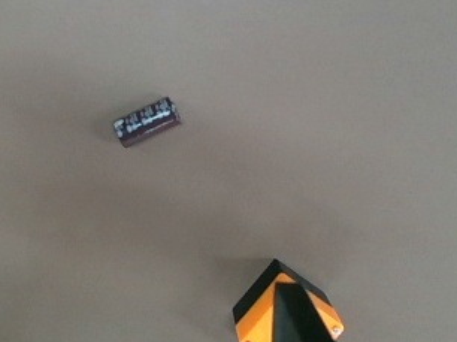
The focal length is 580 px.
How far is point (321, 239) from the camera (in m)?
0.609
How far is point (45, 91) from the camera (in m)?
0.588
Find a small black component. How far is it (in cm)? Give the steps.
Location: (147, 123)
Opposite edges: (117, 135), (175, 108)
Apparent size = sqrt((175 - 117)^2 + (135 - 108)^2) = 64 px
Real size ≈ 6.3 cm
Distance from the camera = focal length * real size / apparent size = 580 * 6.3 / 64 = 57.1 cm
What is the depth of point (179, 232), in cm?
61.0
